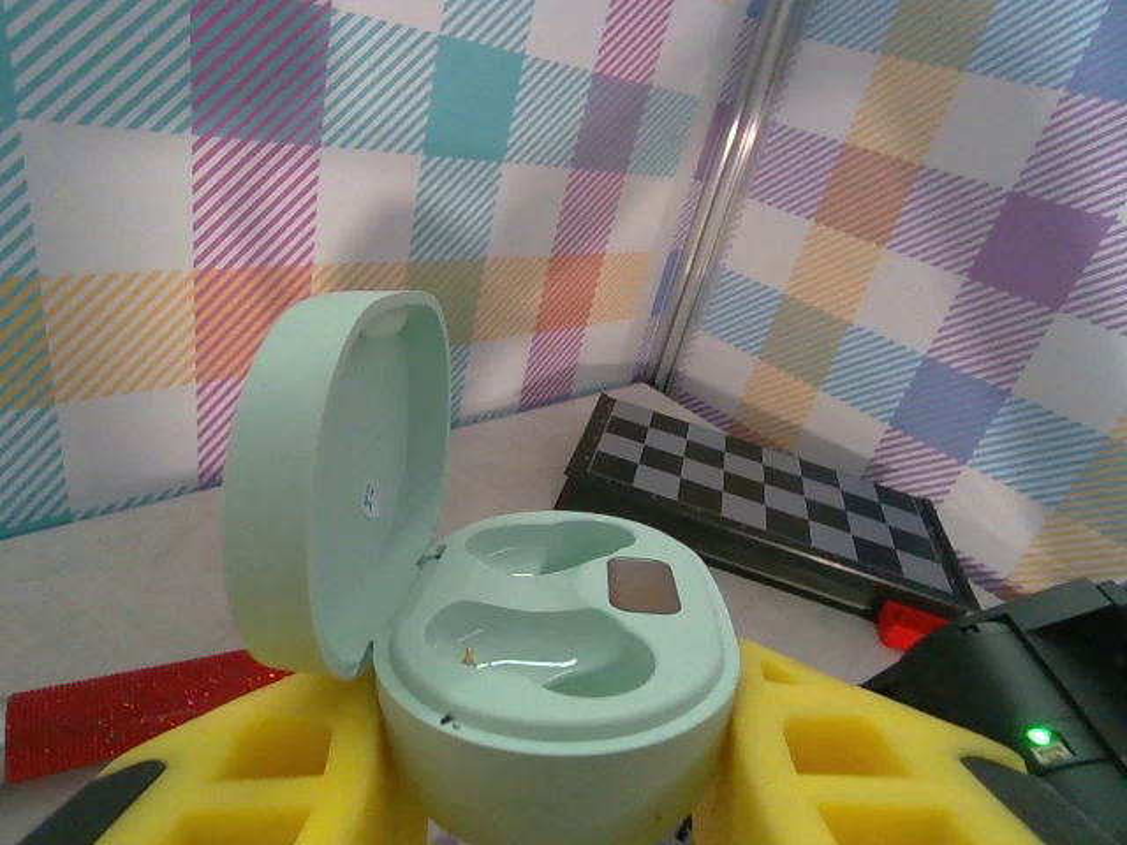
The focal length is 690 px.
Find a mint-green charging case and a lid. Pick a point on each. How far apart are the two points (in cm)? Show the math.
Mint-green charging case: at (553, 713), depth: about 6.0 cm
Lid: at (335, 479), depth: about 7.5 cm
Difference in the image plane: about 3.1 cm
Depth difference = 7.5 - 6.0 = 1.5 cm
Distance = sqrt(difference in the image plane^2 + depth difference^2) = sqrt(3.1^2 + 1.5^2) = 3.4 cm
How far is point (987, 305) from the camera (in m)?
0.688
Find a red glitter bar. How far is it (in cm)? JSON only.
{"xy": [67, 726], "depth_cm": 31.0}
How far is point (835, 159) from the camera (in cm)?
76.1
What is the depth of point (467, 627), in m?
0.078
